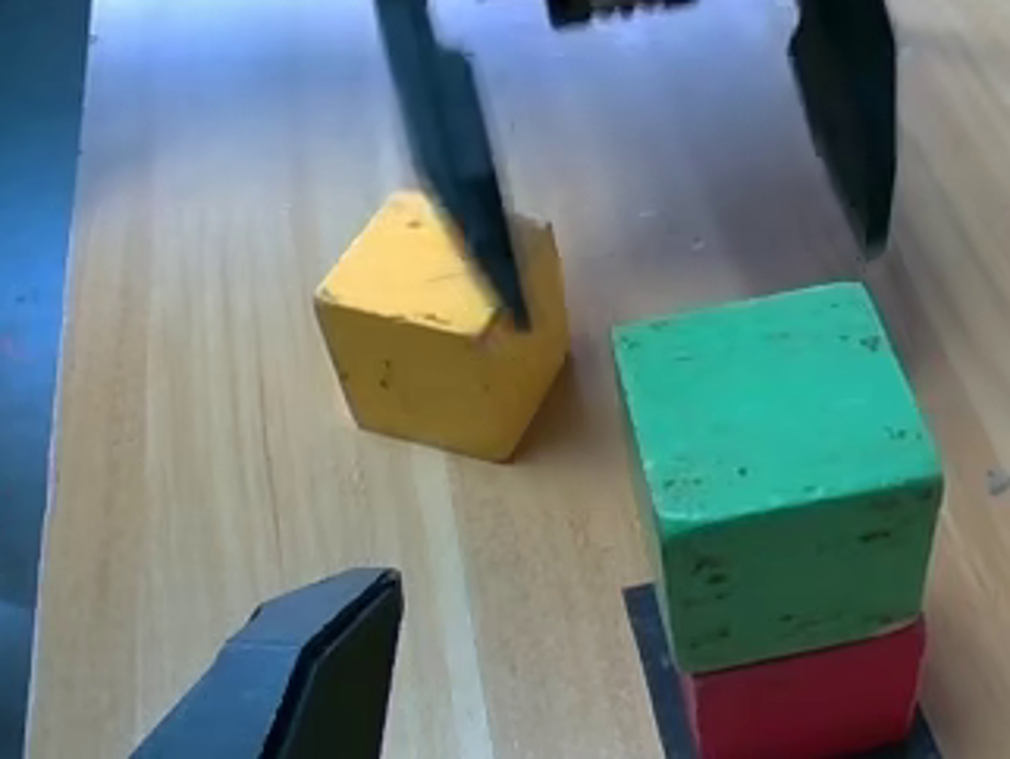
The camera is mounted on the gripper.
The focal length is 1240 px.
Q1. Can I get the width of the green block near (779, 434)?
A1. Something like 1.6 inches.

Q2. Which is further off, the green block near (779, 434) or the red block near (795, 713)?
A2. My answer is the red block.

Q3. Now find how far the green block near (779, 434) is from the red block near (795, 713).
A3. Approximately 2.3 inches.

